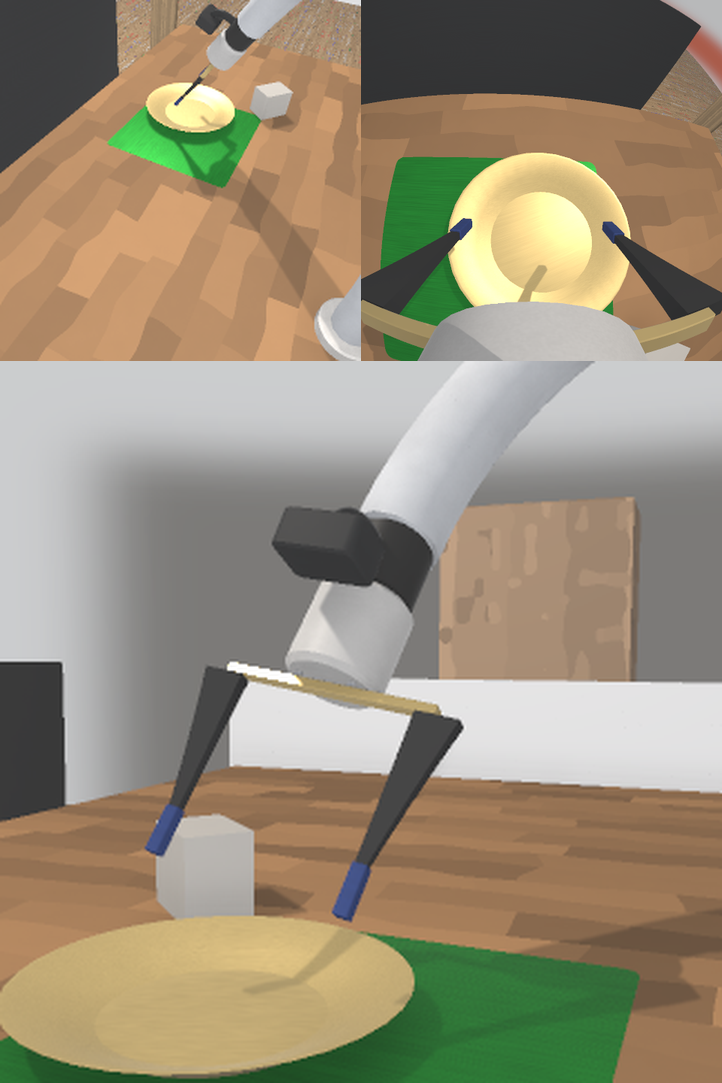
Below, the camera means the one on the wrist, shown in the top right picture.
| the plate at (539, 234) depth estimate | 9.1 in |
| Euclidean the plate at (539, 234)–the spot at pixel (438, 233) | 4.6 in |
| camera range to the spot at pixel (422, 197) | 8.8 in |
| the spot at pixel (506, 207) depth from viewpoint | 9.3 in |
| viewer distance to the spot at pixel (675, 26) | 15.3 in |
